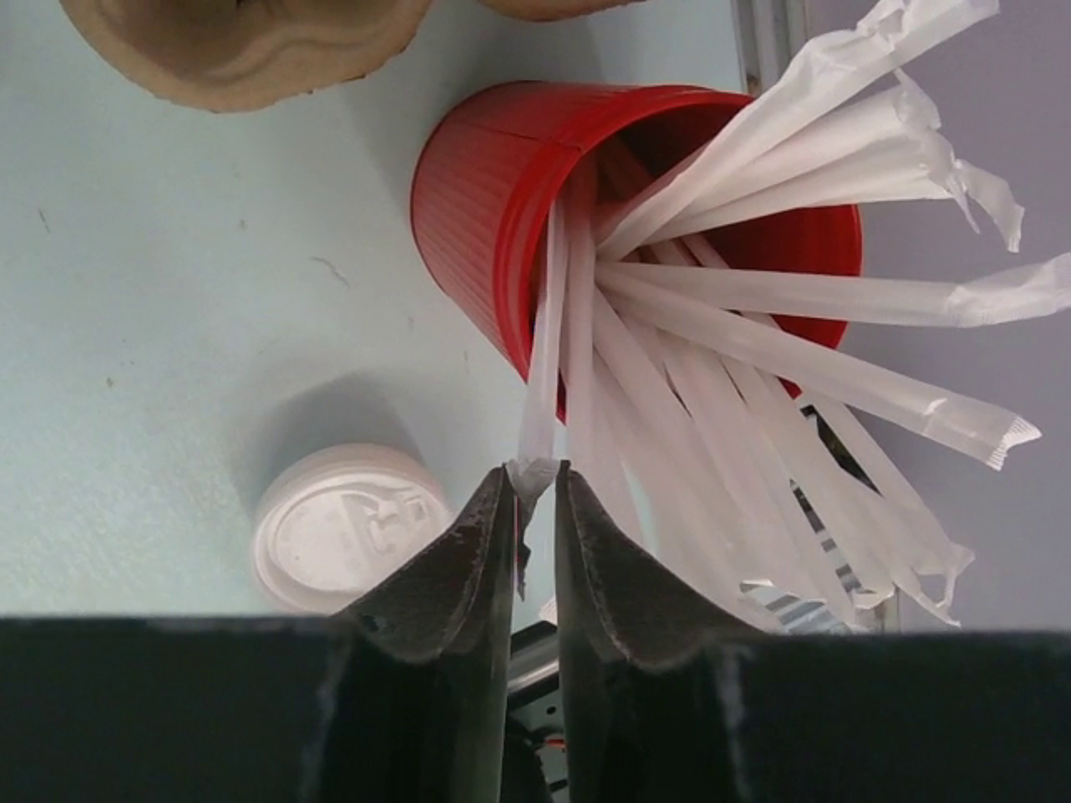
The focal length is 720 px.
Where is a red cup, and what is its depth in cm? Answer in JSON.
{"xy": [497, 186], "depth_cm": 19.9}
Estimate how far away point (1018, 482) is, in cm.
37.4
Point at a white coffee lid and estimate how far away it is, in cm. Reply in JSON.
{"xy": [337, 527], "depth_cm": 32.9}
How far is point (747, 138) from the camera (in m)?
0.175
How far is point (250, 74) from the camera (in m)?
0.211
